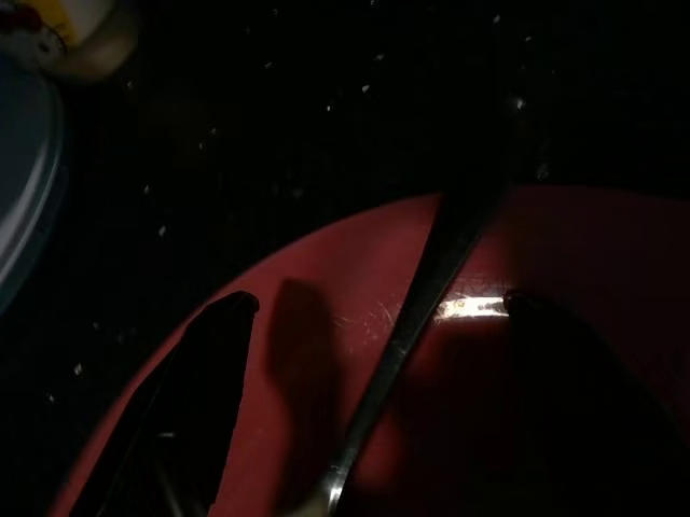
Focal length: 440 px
1. What's the straight distance from the thin metal utensil near 415,323 over to the spot at pixel 431,362? A rough figure will do. Use a full sentence.
The segment joining the thin metal utensil near 415,323 and the spot at pixel 431,362 has a length of 1 cm.
2. Tell me the distance from the viewpoint to the thin metal utensil near 415,323. A rough figure will do. Use a full sentence.
The image puts the thin metal utensil near 415,323 at a depth of 11 cm.
3. What's the 3D distance the spot at pixel 488,214 to the spot at pixel 295,493? A rough figure will do. Use a full sentence.
A string stretched from the spot at pixel 488,214 to the spot at pixel 295,493 would measure 9 cm.
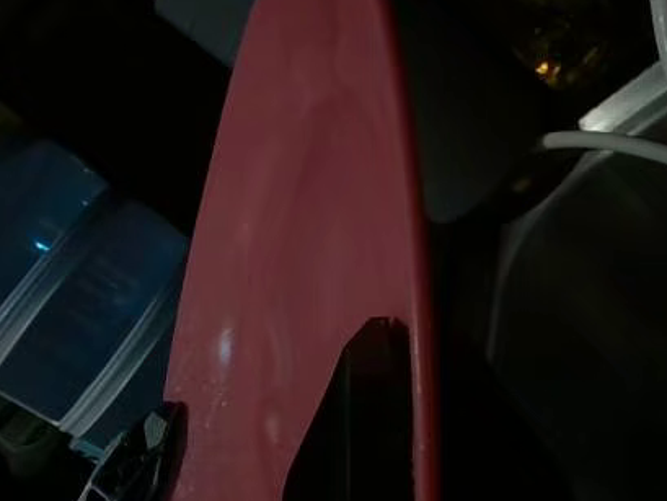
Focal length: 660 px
4. What's the straight distance from the plate near 305,283 over to the spot at pixel 123,247? A rough figure will do. Use a full sentence.
The segment joining the plate near 305,283 and the spot at pixel 123,247 has a length of 54 cm.
5. Tell me the distance from the viewpoint to the plate near 305,283. A rough figure will do. Use a full sentence.
The image puts the plate near 305,283 at a depth of 17 cm.
6. What's the 3D distance the spot at pixel 300,129 to the spot at pixel 336,299? A rough figure will do. Use a full sentence.
A string stretched from the spot at pixel 300,129 to the spot at pixel 336,299 would measure 6 cm.
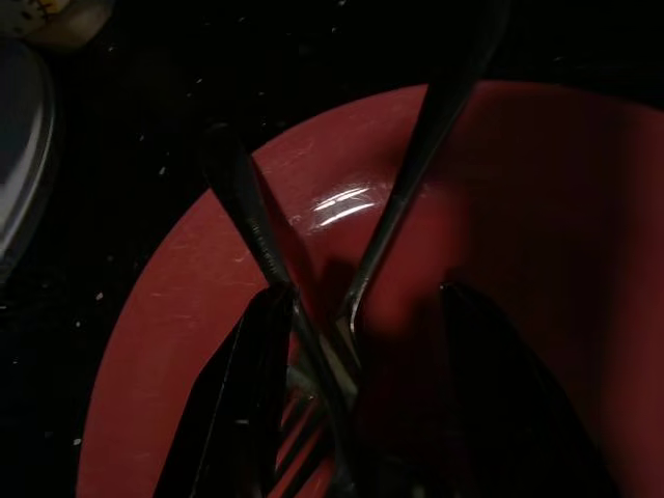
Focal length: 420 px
7. What's the straight distance from the spot at pixel 88,40 over to the fork near 415,166? A rough figure will do. Use a full sentence.
The segment joining the spot at pixel 88,40 and the fork near 415,166 has a length of 28 cm.
8. Tell me the distance from the viewpoint to the fork near 415,166. A rough figure will do. Use a full sentence.
The image puts the fork near 415,166 at a depth of 12 cm.
9. What's the 3D distance the spot at pixel 149,363 to the spot at pixel 138,472? A rough figure will do. Use a full sentence.
A string stretched from the spot at pixel 149,363 to the spot at pixel 138,472 would measure 3 cm.
